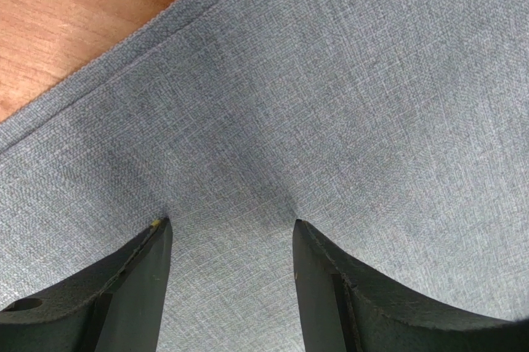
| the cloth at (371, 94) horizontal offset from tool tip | right: 2.0 inches |
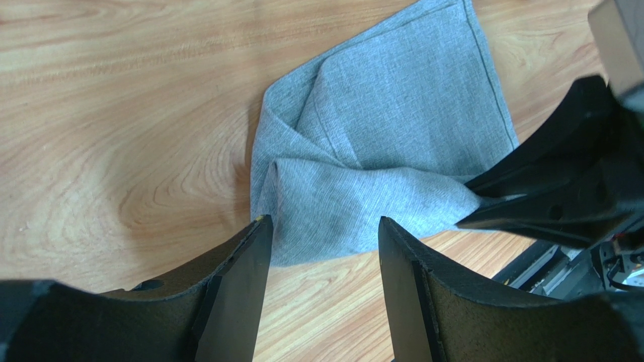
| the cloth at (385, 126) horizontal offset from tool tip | right: 1.6 inches |
